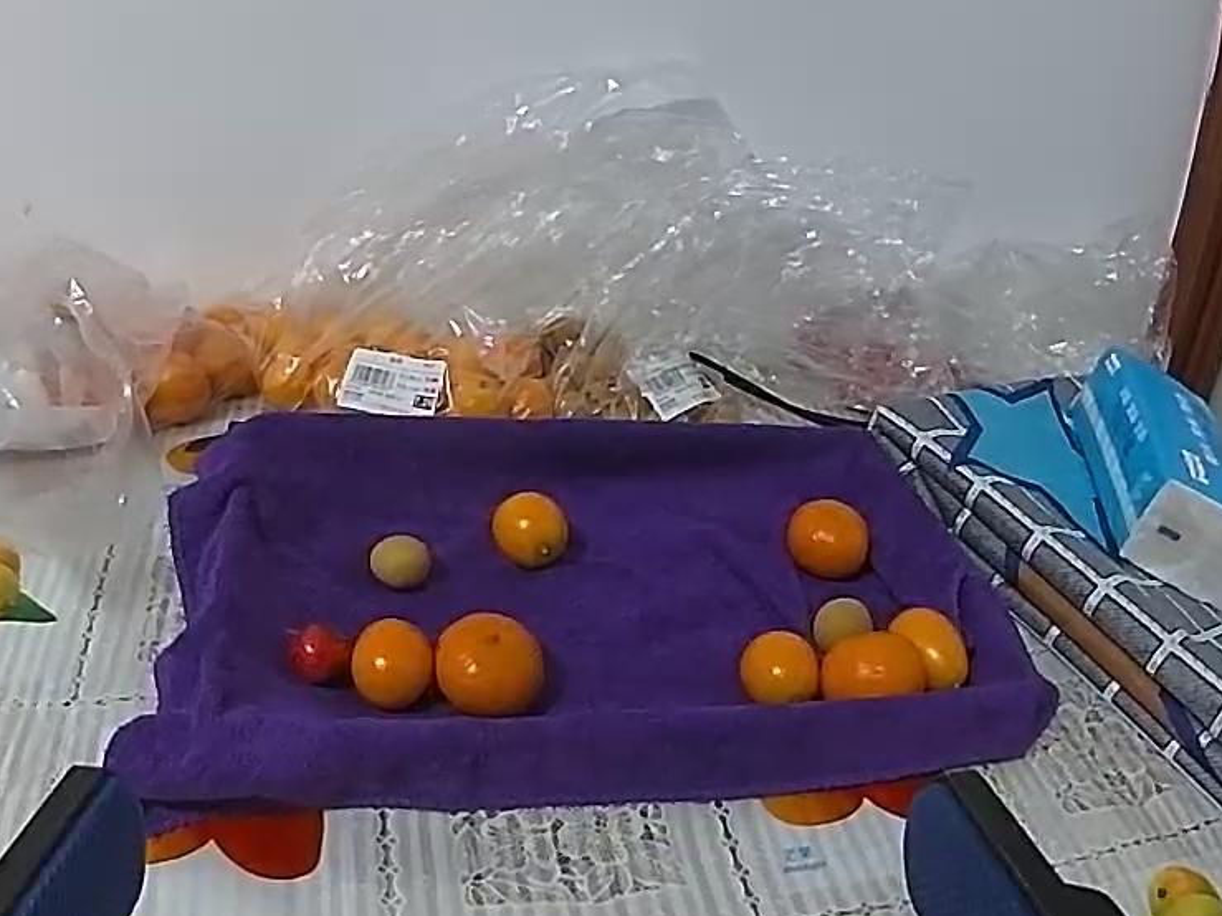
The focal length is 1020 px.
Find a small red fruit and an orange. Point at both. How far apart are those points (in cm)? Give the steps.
Small red fruit: pixel (316, 653), depth ~ 37.9 cm
Orange: pixel (482, 662), depth ~ 37.7 cm
Difference across the image ~ 6.3 cm
Depth difference = 37.9 - 37.7 = 0.2 cm
Straight-line distance = sqrt(difference across the image**2 + depth difference**2) = sqrt(6.3**2 + 0.2**2) = 6.3 cm
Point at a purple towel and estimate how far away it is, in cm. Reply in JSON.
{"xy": [675, 572], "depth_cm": 47.7}
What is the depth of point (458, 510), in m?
0.503
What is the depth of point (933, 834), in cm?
10.6
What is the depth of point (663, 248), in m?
0.614
